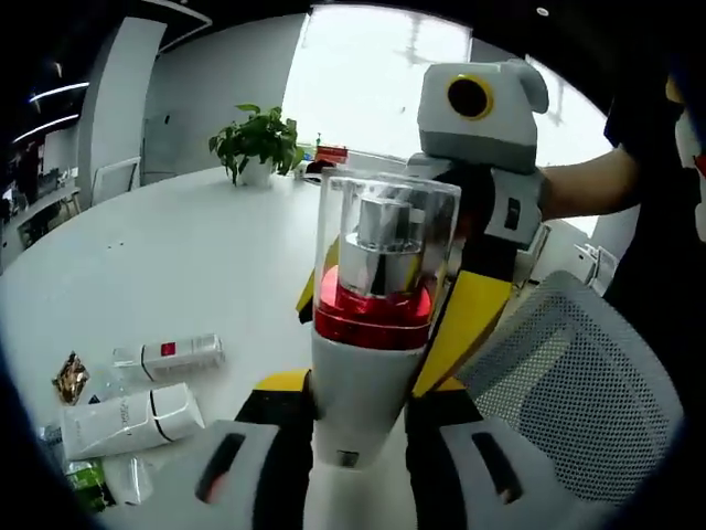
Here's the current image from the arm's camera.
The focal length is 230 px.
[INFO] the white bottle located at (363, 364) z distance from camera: 0.070 metres.
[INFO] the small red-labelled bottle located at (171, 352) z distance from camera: 0.143 metres.
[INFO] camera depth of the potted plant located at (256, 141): 0.695 metres.
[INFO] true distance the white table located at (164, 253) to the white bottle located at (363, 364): 0.428 metres.
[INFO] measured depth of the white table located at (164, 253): 0.311 metres.
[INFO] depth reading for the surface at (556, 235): 1.971 metres.
